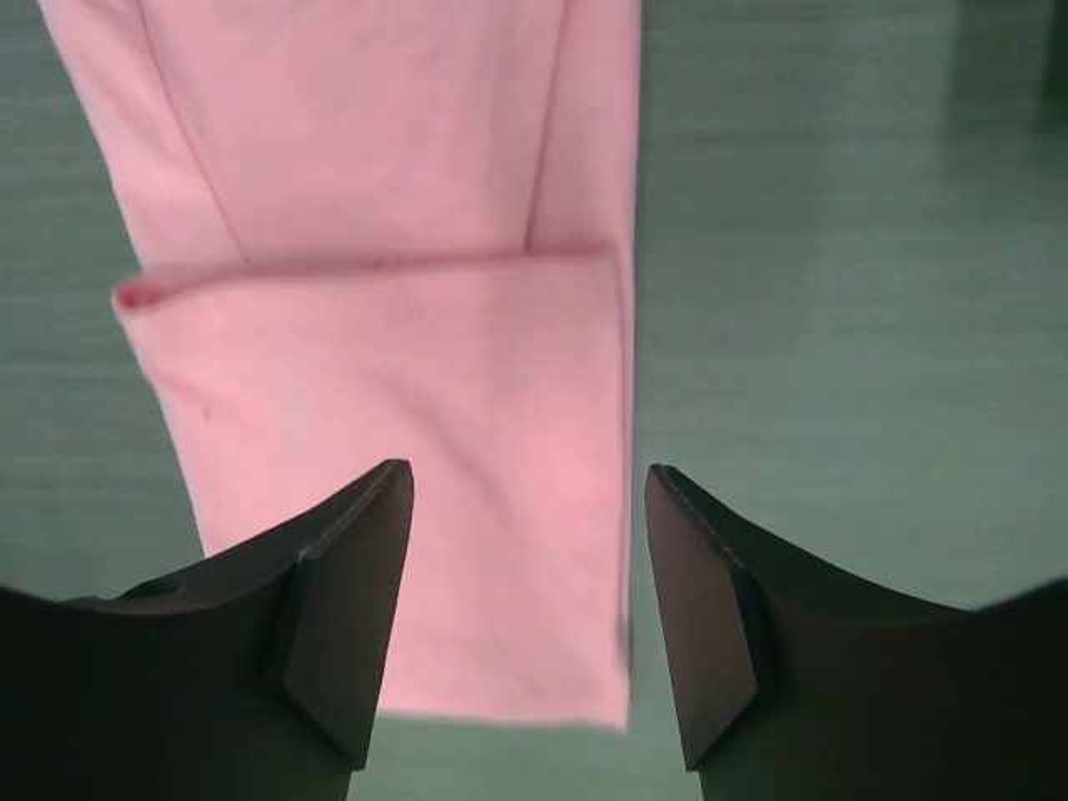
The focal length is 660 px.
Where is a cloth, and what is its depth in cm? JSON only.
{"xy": [376, 192], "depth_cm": 25.9}
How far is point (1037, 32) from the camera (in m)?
0.208
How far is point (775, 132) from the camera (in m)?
0.229
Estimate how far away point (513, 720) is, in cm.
30.6
